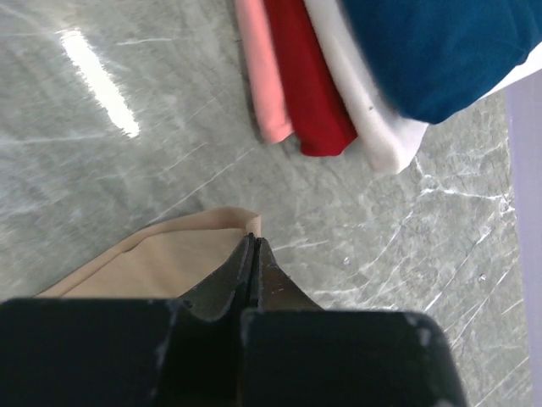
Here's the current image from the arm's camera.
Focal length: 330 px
What is the depth value of point (60, 180) in centimeters? Round it.
Roughly 18 centimeters.
Depth estimate for point (195, 96), please. [centimeters] Round it.
Roughly 21 centimeters.
Depth of point (291, 209) from the viewer in centimeters? Round it.
Roughly 27 centimeters.
what depth is point (218, 191) at
[centimeters] Round it.
Roughly 23 centimeters.
Give the depth of point (238, 36) relative to the camera. [centimeters] Round it.
Roughly 22 centimeters.
